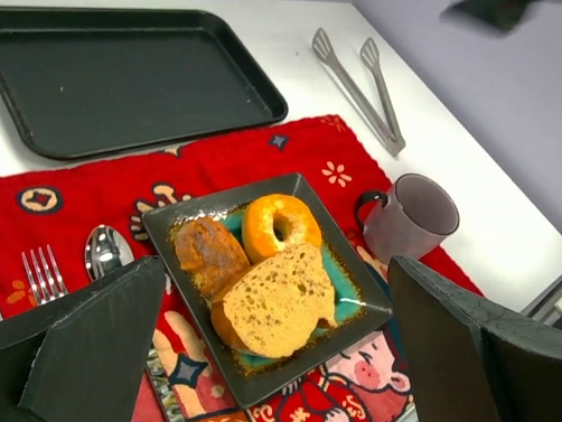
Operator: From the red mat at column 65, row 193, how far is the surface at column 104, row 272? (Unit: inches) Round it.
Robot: 4
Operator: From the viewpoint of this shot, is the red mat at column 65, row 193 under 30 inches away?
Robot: Yes
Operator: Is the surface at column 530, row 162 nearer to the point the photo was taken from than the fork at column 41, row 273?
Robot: No
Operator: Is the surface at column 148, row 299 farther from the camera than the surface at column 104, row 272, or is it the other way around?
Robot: surface at column 104, row 272
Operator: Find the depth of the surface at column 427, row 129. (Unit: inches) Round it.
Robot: 31
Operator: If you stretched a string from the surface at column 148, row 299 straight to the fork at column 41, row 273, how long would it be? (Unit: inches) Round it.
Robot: 11
